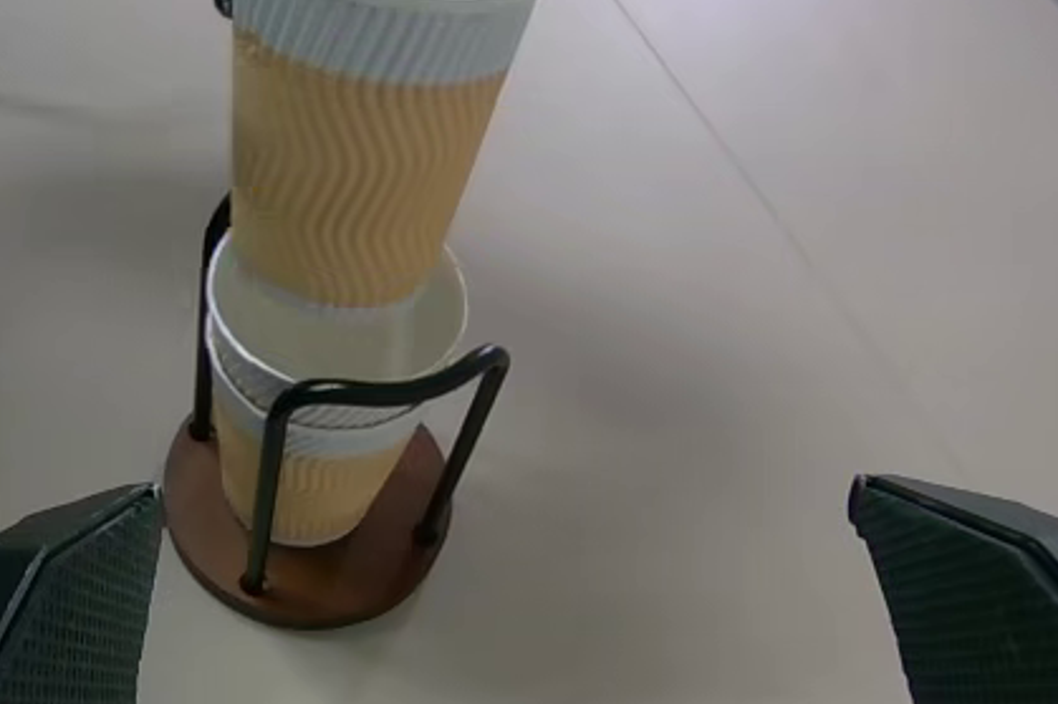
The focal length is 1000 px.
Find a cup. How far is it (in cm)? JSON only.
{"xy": [372, 54], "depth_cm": 19.0}
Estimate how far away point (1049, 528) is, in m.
0.08
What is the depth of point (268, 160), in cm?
21.9
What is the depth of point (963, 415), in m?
0.47
